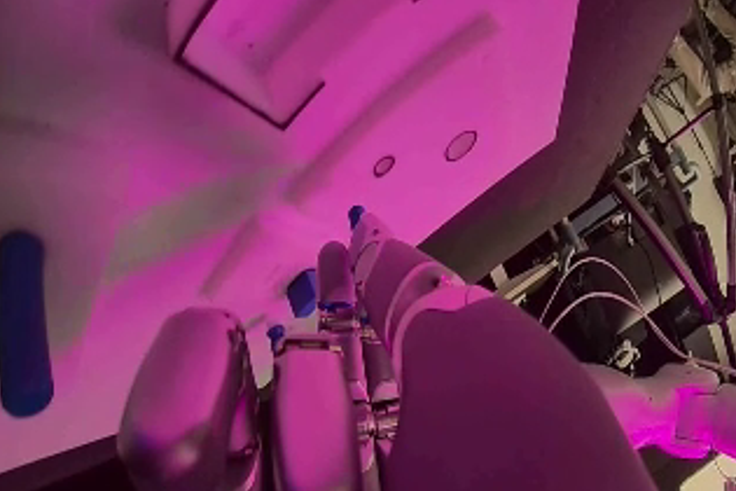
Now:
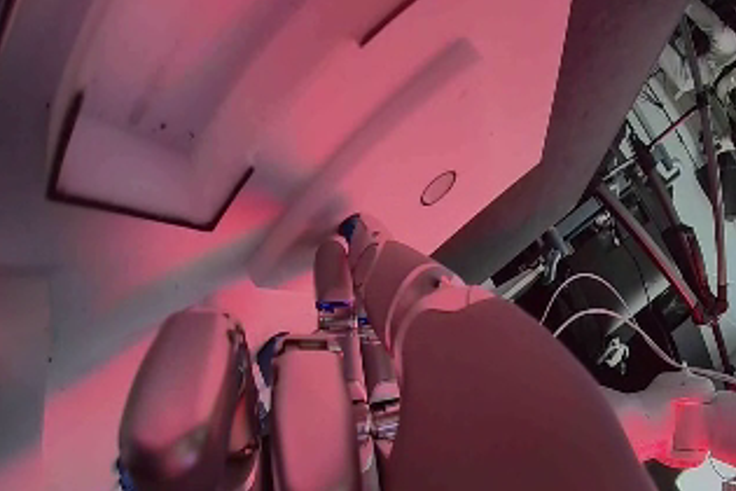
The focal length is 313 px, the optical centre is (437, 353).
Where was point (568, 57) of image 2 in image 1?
[580, 39]
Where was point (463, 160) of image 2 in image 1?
[484, 122]
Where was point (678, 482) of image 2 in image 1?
[682, 489]
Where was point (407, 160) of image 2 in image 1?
[436, 114]
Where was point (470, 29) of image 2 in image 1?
[494, 4]
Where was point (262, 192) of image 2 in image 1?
[318, 120]
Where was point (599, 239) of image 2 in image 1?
[613, 238]
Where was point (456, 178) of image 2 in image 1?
[477, 139]
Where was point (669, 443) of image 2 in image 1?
[671, 430]
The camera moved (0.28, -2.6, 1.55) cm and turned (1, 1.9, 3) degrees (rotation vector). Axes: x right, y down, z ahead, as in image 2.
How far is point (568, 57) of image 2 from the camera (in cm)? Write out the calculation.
Same point in image 1: (580, 39)
Lens distortion: too large to triangulate
Estimated depth ~ 13.1 cm
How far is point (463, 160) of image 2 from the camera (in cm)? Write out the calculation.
Same point in image 1: (484, 122)
Lens distortion: too large to triangulate
Estimated depth ~ 15.9 cm
